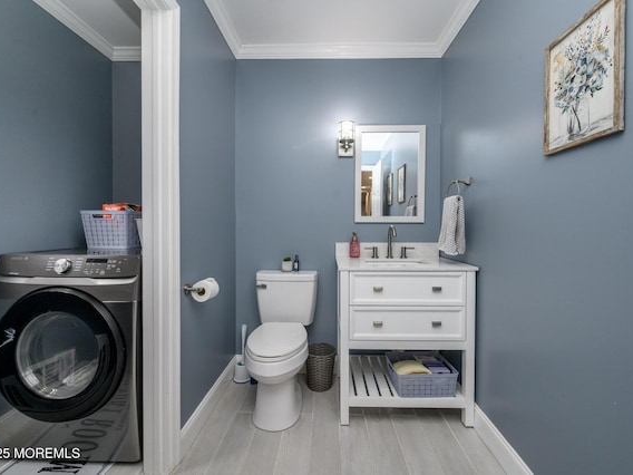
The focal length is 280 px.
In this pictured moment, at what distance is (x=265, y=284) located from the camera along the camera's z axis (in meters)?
1.96

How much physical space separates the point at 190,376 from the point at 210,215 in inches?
34.3

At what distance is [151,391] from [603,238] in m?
1.74

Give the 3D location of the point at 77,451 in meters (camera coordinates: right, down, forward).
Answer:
(-1.04, 0.94, 1.26)

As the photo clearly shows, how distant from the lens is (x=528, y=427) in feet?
3.60

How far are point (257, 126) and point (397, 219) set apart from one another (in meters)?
1.28

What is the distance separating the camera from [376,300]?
1.54m

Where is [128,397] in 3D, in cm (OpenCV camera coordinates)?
(-80, 68, 122)

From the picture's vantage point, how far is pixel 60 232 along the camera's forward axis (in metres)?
1.73

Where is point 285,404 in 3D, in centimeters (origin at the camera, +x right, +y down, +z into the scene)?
(-17, 92, 155)

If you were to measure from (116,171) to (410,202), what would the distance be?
7.33 feet

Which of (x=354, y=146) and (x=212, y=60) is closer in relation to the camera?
(x=212, y=60)

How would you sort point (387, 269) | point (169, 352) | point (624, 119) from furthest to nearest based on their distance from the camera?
point (387, 269)
point (169, 352)
point (624, 119)

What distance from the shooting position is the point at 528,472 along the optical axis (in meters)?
1.09

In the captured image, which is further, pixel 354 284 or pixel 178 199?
pixel 354 284

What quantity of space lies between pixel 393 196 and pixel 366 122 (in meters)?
0.61

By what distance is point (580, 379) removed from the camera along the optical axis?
87 centimetres

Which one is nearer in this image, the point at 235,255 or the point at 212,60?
the point at 212,60

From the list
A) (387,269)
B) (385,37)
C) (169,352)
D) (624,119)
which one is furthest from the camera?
(385,37)

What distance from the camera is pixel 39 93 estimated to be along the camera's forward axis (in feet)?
5.34

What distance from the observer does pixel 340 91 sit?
2112 mm

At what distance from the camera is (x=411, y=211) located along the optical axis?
2.11m

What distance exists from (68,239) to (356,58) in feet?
7.53
